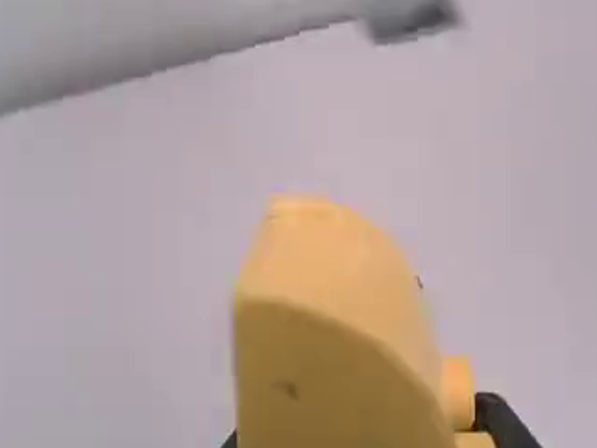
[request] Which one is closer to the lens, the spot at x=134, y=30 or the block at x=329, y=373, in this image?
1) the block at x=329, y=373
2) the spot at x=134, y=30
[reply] 1) the block at x=329, y=373
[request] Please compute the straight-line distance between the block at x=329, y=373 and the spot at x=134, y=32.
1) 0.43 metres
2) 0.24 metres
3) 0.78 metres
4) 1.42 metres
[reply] 1) 0.43 metres
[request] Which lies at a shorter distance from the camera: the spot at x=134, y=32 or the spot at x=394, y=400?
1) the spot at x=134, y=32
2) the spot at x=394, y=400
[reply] 2) the spot at x=394, y=400
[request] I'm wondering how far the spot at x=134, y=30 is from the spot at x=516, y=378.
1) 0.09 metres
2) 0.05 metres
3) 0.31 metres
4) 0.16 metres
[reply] 3) 0.31 metres
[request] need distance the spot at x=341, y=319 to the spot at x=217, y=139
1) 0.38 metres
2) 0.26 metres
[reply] 1) 0.38 metres
